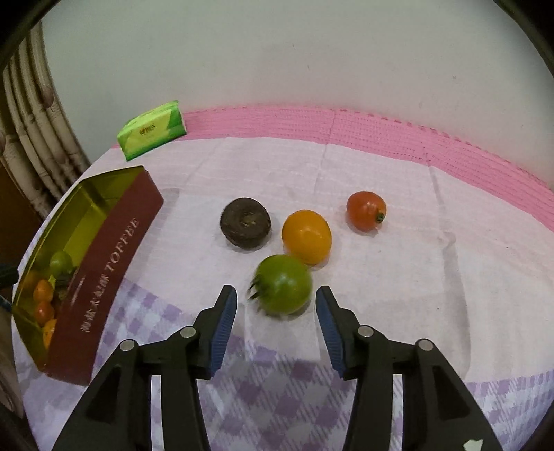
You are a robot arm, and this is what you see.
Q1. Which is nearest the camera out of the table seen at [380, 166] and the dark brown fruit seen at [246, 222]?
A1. The dark brown fruit is closer.

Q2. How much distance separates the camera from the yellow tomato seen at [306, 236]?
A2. The depth is 138 millimeters.

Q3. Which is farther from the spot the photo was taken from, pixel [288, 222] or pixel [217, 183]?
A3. Pixel [217, 183] is further away.

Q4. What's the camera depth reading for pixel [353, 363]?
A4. About 61 millimeters.

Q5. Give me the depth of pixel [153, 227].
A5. About 199 millimeters.

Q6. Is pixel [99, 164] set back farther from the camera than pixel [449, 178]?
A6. yes

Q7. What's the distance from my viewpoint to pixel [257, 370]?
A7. Its depth is about 111 millimeters.

